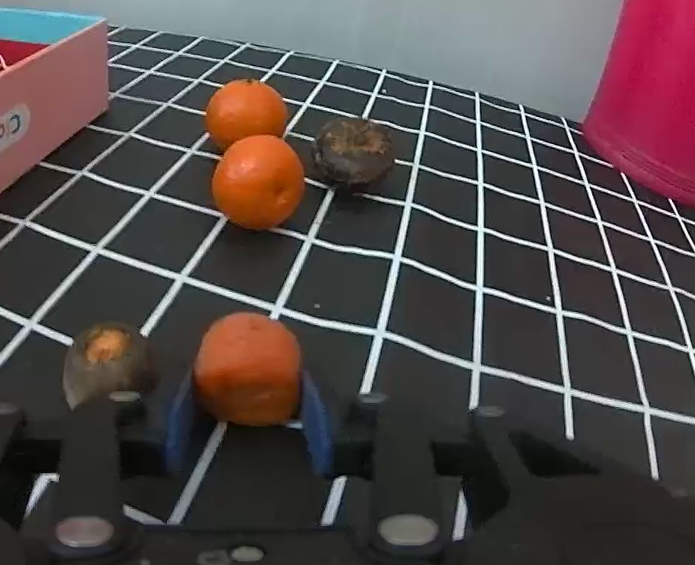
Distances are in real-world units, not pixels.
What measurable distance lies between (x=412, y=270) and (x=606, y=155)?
0.800 feet

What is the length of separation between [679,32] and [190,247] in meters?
0.354

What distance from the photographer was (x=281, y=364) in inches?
5.39

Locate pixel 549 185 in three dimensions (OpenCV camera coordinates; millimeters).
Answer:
(130, -59, 331)

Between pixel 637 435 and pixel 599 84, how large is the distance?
31.7 cm

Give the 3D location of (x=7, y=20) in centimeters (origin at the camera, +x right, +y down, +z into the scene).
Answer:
(-21.0, -16.6, 27.0)

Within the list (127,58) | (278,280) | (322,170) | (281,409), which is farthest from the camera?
(127,58)

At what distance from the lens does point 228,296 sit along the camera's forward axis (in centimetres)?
20.7

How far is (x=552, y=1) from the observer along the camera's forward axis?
0.400 metres

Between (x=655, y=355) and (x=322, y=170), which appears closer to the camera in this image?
(x=655, y=355)

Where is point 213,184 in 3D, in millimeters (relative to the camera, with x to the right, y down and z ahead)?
(-56, -42, 227)

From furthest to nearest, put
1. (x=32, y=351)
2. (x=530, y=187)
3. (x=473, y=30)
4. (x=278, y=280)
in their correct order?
(x=473, y=30), (x=530, y=187), (x=278, y=280), (x=32, y=351)

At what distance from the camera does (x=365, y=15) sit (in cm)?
43.6

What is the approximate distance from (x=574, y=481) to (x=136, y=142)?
27.6 centimetres

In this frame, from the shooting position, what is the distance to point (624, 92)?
36.2 centimetres

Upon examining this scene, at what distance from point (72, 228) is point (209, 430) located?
0.117m

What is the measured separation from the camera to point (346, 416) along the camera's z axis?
0.339 feet

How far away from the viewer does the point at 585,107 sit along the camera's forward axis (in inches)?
17.64

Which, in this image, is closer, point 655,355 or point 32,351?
point 32,351

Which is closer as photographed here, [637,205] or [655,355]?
[655,355]

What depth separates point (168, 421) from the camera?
97 mm

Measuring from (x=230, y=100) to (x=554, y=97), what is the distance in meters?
0.317

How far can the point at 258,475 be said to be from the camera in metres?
0.153
